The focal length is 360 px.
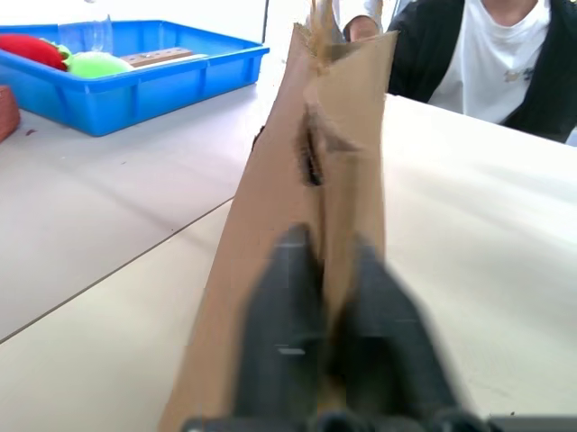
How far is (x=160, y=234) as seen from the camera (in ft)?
0.871

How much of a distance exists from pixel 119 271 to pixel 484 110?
956mm

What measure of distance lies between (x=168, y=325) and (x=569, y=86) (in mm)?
1060

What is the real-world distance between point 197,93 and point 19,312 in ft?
1.181

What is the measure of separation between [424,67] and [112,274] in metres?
0.897

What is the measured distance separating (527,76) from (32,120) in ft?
3.325

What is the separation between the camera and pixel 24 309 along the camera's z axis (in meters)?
0.197

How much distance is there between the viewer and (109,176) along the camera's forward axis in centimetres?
32.4

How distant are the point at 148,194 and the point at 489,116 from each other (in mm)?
904

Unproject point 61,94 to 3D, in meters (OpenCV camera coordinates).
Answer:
(-0.223, -0.122, 0.346)

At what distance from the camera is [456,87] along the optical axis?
2.905 feet

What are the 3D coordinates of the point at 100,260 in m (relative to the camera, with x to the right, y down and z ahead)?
(-0.125, 0.029, 0.236)

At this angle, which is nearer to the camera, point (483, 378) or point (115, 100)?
point (483, 378)

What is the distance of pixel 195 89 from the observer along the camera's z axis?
0.467m

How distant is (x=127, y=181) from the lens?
321mm

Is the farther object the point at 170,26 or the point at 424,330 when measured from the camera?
the point at 170,26

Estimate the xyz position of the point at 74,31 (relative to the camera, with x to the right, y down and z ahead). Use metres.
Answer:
(-0.279, -0.243, 0.459)

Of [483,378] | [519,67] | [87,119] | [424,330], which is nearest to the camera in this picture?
[424,330]

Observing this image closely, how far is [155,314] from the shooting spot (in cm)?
20.5

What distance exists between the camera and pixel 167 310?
207 mm

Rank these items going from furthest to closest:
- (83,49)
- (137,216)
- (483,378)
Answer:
(83,49) > (137,216) > (483,378)

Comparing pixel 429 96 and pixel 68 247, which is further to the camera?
pixel 429 96

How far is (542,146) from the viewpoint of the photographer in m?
0.592
